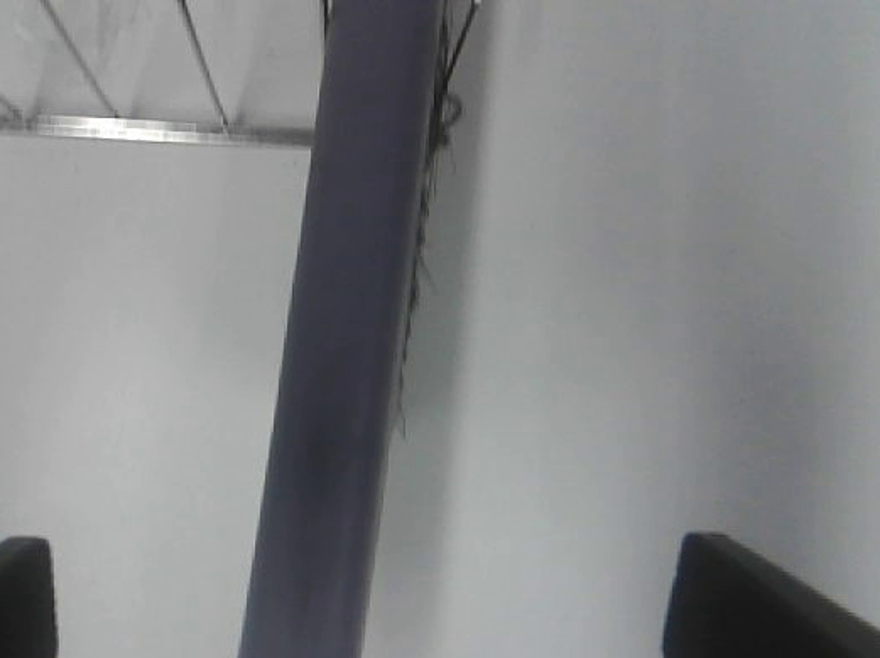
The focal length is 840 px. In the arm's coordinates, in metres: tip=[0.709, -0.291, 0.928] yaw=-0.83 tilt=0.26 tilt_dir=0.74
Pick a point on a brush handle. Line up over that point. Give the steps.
Brush handle: at (336, 437)
Spot straight below the gripper: (354, 469)
Offset right in the picture ≈ -0.005 m
Offset up in the picture ≈ 0.007 m
Picture right, in the arm's axes = (cos(yaw), sin(yaw)) = (cos(-0.83), sin(-0.83)) = (0.675, -0.738)
Picture up, in the arm's axes = (-sin(yaw), cos(yaw)) = (0.738, 0.675)
Move = offset right × picture right + offset up × picture up = -0.005 × (0.675, -0.738) + 0.007 × (0.738, 0.675) = (0.002, 0.008) m
Target = tip + move = (0.709, -0.291) + (0.002, 0.008) = (0.711, -0.283) m
Distance to move = √(0.002² + 0.008²) = 0.008 m
Lined up before moving (within 0.02 m)? 0.008 < 0.02, so yes
